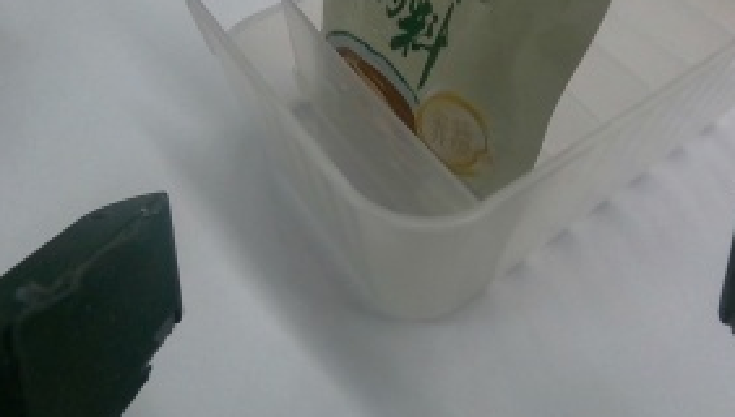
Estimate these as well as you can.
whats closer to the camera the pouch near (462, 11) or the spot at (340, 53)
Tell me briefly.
It looks like the pouch near (462, 11) is nearer.
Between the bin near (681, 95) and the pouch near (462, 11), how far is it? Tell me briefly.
It's about 7.6 centimetres.
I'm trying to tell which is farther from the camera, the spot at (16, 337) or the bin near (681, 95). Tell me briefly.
The bin near (681, 95), I'd say.
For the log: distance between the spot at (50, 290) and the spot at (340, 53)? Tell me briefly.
That's roughly 16.1 centimetres.
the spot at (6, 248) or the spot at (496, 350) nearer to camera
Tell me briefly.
It looks like the spot at (496, 350) is nearer.
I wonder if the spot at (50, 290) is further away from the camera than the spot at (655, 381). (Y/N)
N
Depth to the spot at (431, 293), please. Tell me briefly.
The camera is 18.5 centimetres from the spot at (431, 293).
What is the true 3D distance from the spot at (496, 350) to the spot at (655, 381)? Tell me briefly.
Estimated: 5.8 centimetres.
